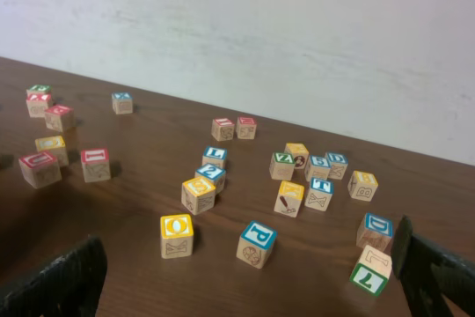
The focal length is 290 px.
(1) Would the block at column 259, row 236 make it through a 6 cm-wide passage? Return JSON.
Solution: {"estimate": true}
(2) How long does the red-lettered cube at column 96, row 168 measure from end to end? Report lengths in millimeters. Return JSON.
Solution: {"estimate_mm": 41}
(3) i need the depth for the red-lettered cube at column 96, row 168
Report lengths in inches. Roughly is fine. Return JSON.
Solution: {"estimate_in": 14}
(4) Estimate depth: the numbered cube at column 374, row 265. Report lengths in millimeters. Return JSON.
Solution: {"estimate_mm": 280}
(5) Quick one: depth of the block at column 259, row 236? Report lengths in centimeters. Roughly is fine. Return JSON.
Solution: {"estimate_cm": 28}
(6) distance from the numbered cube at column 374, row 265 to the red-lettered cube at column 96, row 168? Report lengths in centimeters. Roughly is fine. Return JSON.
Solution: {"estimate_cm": 33}
